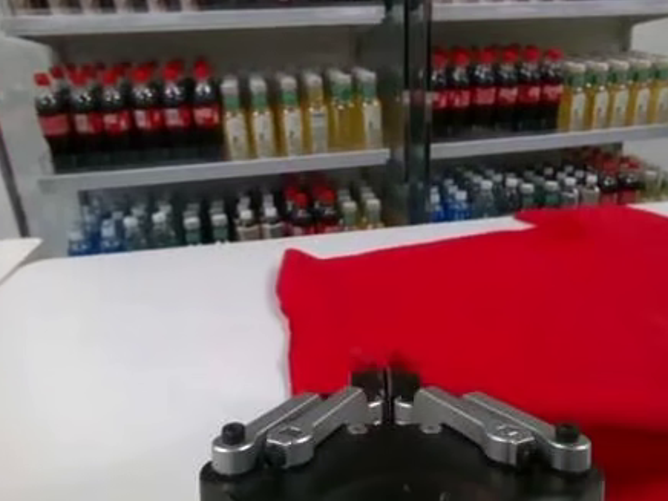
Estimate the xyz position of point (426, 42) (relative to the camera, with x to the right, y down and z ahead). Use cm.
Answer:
(22.9, -51.1, 123.6)

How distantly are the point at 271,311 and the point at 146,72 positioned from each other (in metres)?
1.029

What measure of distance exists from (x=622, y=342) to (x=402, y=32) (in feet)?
3.411

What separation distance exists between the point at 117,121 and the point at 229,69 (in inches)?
17.14

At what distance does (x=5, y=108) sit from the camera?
46.51 inches

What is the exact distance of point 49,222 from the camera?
1.396m

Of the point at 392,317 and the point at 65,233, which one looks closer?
the point at 392,317

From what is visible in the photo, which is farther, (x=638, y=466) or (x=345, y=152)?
(x=345, y=152)

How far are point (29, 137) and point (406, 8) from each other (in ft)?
3.191

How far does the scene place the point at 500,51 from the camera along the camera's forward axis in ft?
4.737

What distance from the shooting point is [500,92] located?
1.422 m

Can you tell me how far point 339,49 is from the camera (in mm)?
1605

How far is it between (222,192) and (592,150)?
125.4cm

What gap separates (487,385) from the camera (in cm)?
34.0

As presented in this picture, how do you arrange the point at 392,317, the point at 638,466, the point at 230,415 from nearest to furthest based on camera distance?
the point at 638,466 < the point at 230,415 < the point at 392,317

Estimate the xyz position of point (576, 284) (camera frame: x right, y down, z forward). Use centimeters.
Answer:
(23.1, 3.2, 47.0)

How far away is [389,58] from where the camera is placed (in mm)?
1314

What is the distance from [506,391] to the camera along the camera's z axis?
334mm

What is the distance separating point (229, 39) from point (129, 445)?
144.5cm

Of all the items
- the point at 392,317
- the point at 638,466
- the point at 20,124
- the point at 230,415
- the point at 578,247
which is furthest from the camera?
the point at 20,124

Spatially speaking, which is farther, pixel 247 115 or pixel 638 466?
pixel 247 115

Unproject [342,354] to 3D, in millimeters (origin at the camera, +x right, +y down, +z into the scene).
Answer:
(7, 80, 386)

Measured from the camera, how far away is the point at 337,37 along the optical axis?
158.9 cm
